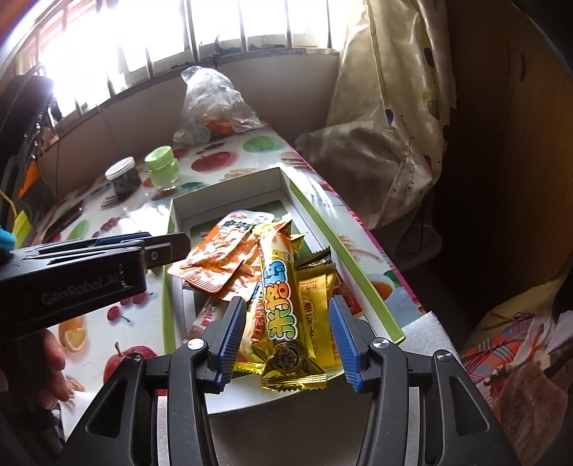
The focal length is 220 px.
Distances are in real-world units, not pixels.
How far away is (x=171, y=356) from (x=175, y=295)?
113 mm

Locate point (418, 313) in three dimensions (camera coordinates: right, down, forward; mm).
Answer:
(115, 60, 160)

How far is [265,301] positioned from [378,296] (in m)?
0.073

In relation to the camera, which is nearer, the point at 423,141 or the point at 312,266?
the point at 312,266

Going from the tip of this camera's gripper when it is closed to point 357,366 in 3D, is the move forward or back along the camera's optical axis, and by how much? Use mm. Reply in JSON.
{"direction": "back", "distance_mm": 60}

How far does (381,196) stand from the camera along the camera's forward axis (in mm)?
523

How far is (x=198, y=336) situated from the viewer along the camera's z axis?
144 millimetres

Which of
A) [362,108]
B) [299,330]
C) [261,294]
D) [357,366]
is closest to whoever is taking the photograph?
[357,366]

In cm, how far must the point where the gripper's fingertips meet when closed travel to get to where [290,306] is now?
0.4

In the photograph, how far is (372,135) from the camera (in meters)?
0.498

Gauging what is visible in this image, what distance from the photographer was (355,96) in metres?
0.538

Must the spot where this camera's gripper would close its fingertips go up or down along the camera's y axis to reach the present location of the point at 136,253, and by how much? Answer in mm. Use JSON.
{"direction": "up", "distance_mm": 33}

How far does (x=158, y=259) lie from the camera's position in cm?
11.5

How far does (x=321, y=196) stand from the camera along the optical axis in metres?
0.281

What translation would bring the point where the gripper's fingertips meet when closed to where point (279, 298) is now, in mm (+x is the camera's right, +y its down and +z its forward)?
(-5, -4, 0)

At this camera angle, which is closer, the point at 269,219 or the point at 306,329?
the point at 306,329

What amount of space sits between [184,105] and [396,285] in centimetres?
55.0

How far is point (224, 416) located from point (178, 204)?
0.240 m

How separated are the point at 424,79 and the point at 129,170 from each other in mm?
691

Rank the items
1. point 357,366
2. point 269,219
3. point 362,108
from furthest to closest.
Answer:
point 362,108, point 269,219, point 357,366

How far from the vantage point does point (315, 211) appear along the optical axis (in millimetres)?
204

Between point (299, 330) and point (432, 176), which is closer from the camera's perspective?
point (299, 330)

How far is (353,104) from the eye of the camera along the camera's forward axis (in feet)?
1.826

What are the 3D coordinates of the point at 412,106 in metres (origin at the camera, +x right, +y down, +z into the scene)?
(0.312, -0.339, 0.400)

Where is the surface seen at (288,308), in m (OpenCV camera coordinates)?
(0.002, 0.037, 0.125)

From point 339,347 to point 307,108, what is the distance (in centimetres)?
70.6

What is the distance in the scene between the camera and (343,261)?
0.566ft
